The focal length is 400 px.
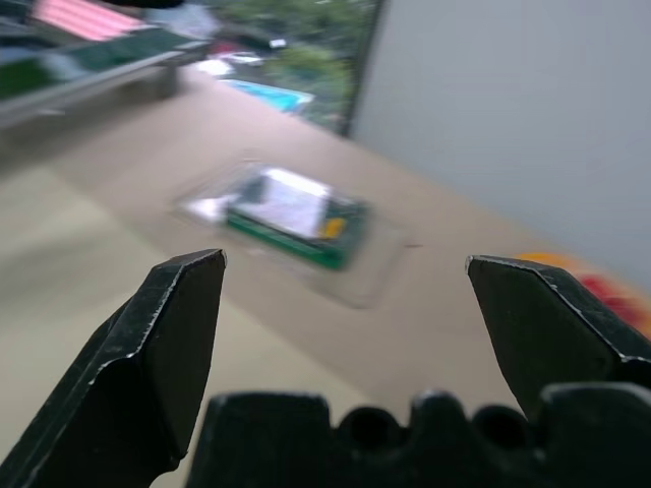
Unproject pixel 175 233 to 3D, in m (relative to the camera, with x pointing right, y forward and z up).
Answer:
(-0.152, 0.421, 0.011)

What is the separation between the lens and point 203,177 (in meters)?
0.509

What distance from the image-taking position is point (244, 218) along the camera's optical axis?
43.1 cm

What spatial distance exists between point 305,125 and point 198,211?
1.080 ft

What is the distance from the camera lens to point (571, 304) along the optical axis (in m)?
0.067

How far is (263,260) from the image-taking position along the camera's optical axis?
411mm

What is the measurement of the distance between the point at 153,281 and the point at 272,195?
41.4 cm

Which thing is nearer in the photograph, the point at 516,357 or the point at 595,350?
the point at 595,350

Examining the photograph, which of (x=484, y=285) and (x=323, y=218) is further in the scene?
(x=323, y=218)

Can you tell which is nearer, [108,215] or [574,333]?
[574,333]

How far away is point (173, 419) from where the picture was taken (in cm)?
6.5

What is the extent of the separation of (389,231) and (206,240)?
0.216 meters

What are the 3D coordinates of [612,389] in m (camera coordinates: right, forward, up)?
(0.038, 0.051, -0.019)

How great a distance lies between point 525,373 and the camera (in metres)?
0.078

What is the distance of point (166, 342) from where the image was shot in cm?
6.4

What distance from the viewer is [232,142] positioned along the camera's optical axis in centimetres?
59.5

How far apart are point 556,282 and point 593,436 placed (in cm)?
3.2

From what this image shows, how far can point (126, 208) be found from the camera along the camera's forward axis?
17.24 inches

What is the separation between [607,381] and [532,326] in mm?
18

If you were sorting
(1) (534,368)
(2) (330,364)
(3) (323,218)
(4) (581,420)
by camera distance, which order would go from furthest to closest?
(3) (323,218)
(2) (330,364)
(1) (534,368)
(4) (581,420)

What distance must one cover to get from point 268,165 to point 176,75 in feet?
0.796

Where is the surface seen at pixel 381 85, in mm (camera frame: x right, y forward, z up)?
(118, 765, 302)

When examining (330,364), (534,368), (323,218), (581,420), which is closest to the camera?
(581,420)
